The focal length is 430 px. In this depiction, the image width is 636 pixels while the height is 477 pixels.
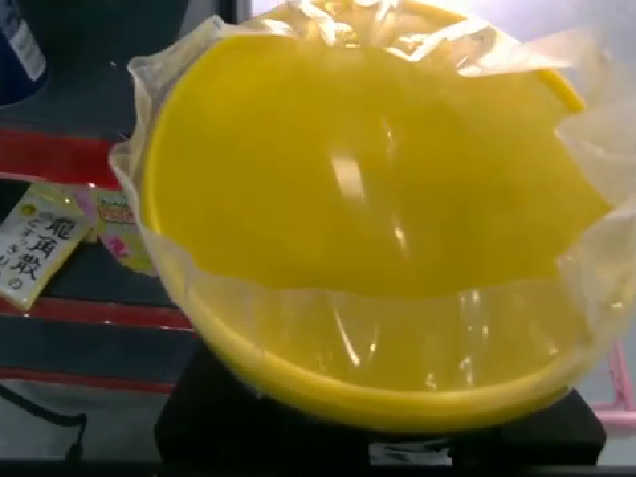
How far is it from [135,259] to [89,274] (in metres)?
0.10

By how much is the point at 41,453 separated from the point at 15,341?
26.7 cm

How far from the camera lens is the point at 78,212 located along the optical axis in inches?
28.09

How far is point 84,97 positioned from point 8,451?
1.05 metres

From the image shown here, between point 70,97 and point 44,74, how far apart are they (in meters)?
0.03

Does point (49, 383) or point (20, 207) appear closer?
point (20, 207)

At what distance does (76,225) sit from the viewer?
2.306 feet

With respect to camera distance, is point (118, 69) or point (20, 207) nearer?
point (118, 69)

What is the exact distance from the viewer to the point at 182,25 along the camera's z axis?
0.38 metres

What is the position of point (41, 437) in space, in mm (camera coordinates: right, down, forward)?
(-648, 468, 1019)

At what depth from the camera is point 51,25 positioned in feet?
1.16

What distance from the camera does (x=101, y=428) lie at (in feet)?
3.40

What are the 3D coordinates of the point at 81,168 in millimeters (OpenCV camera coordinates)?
(-177, -52, 327)

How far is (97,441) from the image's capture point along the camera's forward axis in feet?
3.36

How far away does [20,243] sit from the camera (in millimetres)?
677

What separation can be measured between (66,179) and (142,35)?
13.5cm

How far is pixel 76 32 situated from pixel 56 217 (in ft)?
1.44

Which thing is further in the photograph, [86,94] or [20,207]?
[20,207]

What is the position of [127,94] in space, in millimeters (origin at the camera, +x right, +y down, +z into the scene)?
(-145, -109, 331)

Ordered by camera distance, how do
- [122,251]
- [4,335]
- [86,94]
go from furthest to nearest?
[4,335] > [122,251] > [86,94]

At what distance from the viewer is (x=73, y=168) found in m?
0.33

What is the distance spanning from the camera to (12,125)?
308 mm

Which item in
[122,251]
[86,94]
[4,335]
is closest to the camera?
[86,94]
